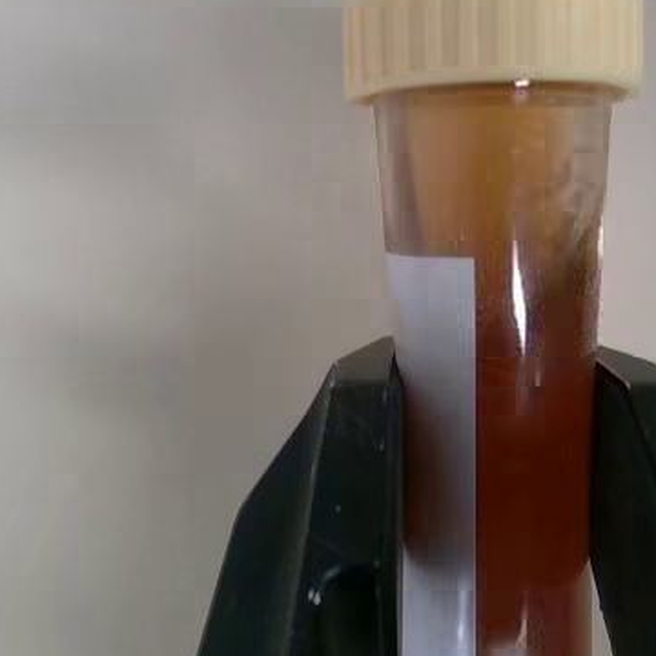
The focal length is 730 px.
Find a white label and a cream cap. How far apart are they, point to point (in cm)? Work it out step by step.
White label: at (434, 296), depth ≈ 7.6 cm
Cream cap: at (498, 17), depth ≈ 6.6 cm
Difference across the image ≈ 2.6 cm
Depth difference = 7.6 - 6.6 = 1.0 cm
Total distance = √(difference across the image² + depth difference²) = √(2.6² + 1.0²) = 2.8 cm
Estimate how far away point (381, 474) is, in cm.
6.6
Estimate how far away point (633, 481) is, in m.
0.071
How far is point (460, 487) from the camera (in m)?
0.079
